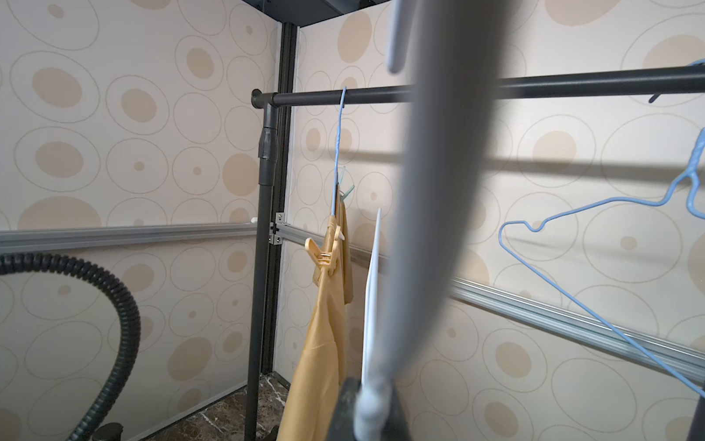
Input: Which of the two, point (517, 225) or point (141, 303), is further from the camera? Tell me briefly.
Output: Point (141, 303) lies farther out.
Input: I'd like the distance from the camera to point (42, 300). Tell me briefly.
Output: I'd estimate 0.553 m.
Input: What's the depth to point (239, 429)? Tell me briefly.
Output: Close to 0.701 m.
Input: What's the camera's distance to point (237, 107)? Tell me briefly.
Output: It's about 0.760 m away.
Input: what depth is point (519, 359) at
Tell me briefly.
Output: Point (519, 359) sits about 0.493 m away.
Input: What is the Euclidean distance between point (42, 300) and point (141, 303)? Tell me briefly.
Output: 0.152 m
Input: Point (672, 143) is how far from the camera? Tell me briefly.
Output: 0.357 m from the camera.
Input: Point (237, 107) and point (519, 359): distance? Tell me briefly.
Output: My estimate is 0.804 m.
